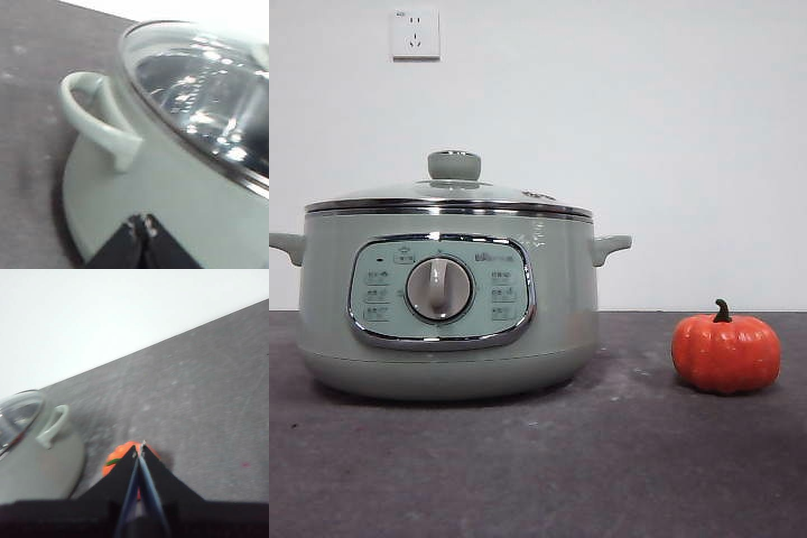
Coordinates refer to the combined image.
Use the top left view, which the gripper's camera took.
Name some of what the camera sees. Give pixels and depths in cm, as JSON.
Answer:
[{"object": "pot", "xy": [191, 206], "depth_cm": 28.8}]

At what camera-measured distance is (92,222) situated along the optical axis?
0.339 m

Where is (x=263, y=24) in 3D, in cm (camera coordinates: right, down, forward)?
(22.5, -19.2, 93.0)

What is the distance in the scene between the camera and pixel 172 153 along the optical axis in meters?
0.288

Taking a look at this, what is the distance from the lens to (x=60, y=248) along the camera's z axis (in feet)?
1.258

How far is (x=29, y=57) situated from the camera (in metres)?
0.621

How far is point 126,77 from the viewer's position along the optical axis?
32.1 cm

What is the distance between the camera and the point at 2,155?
1.471 ft

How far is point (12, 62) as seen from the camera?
1.955 ft

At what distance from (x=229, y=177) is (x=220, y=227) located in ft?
0.096

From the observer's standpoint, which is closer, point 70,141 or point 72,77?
point 72,77

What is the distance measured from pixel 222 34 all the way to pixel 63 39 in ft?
0.962

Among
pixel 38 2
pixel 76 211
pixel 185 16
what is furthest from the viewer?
pixel 185 16

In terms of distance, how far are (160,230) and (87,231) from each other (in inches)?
9.00

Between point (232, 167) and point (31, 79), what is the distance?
1.152 ft

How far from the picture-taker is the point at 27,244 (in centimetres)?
37.6

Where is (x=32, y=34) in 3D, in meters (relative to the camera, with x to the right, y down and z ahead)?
(-0.128, -0.125, 0.675)

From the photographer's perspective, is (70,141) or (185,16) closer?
(70,141)
